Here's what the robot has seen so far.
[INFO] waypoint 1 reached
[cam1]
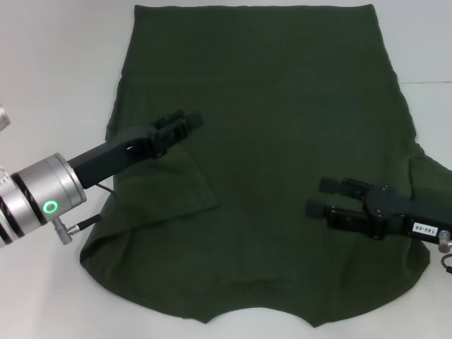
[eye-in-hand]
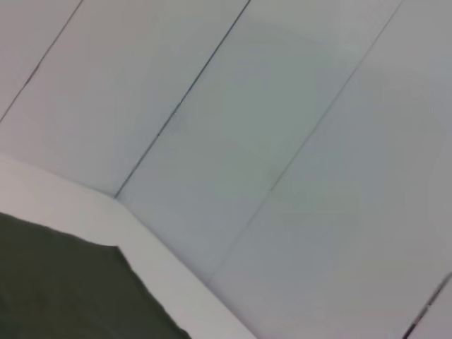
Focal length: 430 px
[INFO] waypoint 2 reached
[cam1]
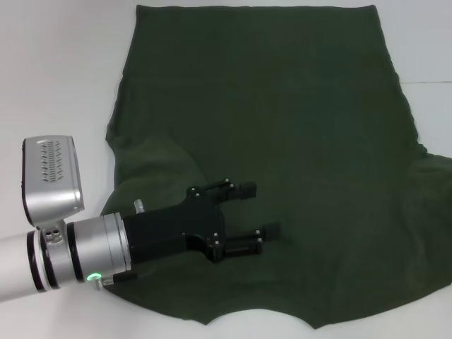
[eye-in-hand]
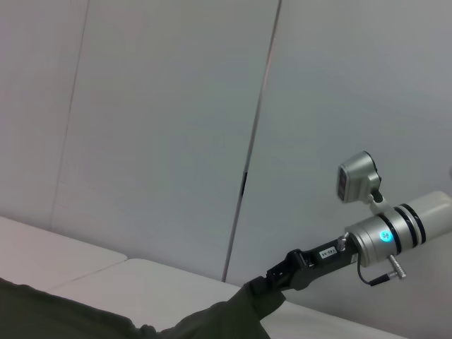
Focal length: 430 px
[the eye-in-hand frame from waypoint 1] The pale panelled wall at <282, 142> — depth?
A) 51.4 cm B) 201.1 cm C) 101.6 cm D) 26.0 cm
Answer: C
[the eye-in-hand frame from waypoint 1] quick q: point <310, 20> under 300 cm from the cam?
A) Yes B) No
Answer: A
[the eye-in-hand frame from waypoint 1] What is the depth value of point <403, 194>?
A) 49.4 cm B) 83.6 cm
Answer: B
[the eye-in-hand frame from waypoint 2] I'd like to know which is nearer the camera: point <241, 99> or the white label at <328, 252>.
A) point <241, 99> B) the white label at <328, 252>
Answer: B
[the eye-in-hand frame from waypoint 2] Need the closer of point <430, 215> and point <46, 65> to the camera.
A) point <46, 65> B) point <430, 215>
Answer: B
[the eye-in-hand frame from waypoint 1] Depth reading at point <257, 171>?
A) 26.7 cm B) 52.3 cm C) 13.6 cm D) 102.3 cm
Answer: D
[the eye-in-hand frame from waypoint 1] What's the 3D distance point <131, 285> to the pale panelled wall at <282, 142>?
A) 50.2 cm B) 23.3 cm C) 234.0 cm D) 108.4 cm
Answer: A
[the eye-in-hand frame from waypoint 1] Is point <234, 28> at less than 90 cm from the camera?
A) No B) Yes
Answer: A
